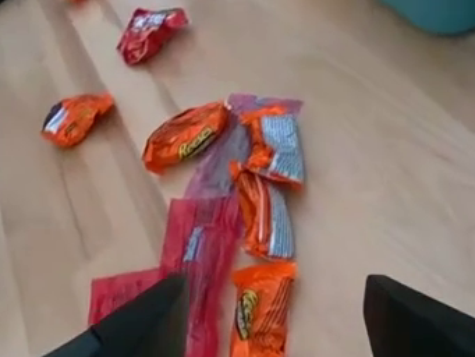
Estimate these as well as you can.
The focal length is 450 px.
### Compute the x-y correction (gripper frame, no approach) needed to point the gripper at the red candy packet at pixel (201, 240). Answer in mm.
left 34 millimetres, down 70 millimetres

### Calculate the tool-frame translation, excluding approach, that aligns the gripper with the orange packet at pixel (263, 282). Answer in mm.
right 5 millimetres, down 75 millimetres

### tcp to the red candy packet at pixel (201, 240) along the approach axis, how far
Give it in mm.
181 millimetres

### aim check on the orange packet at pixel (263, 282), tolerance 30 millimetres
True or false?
false

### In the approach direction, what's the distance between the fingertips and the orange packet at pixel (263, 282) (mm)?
135 millimetres

